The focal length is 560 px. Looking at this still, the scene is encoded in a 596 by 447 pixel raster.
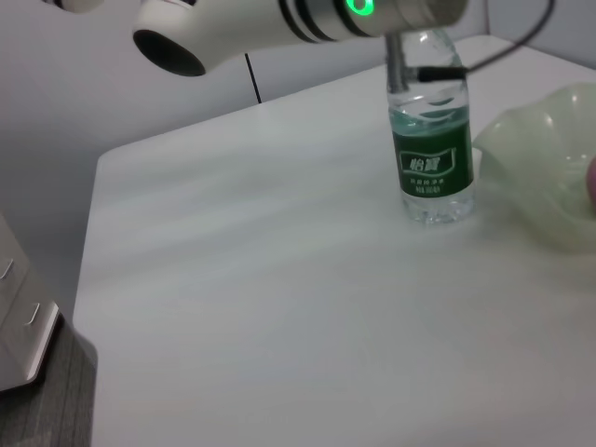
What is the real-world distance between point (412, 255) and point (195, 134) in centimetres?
43.4

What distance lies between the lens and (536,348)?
1.090 ft

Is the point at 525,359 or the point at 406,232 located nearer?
the point at 525,359

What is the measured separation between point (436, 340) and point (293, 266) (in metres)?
0.142

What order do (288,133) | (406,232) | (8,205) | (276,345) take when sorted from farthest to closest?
1. (8,205)
2. (288,133)
3. (406,232)
4. (276,345)

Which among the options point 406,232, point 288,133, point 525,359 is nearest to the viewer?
point 525,359

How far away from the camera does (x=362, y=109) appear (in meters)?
0.711

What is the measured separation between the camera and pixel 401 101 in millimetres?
414

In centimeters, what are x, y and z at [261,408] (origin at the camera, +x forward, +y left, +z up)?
(34.0, 2.6, -11.0)

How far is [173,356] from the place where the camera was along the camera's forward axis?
397 mm

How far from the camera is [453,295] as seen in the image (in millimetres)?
386

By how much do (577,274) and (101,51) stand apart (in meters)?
0.633

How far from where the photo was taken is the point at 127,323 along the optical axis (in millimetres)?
441

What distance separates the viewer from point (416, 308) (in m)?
0.383

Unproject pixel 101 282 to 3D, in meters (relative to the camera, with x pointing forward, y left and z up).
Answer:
(0.501, 0.180, -0.051)

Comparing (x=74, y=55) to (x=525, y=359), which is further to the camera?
(x=74, y=55)

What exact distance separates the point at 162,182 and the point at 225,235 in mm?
173

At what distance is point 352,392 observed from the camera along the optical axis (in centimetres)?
33.4

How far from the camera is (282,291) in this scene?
1.414ft

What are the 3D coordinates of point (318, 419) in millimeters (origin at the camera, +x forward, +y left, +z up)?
(323, -8, -111)

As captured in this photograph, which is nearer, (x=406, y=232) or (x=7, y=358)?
(x=406, y=232)

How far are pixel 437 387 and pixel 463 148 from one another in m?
0.186

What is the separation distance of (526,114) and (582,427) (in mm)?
282
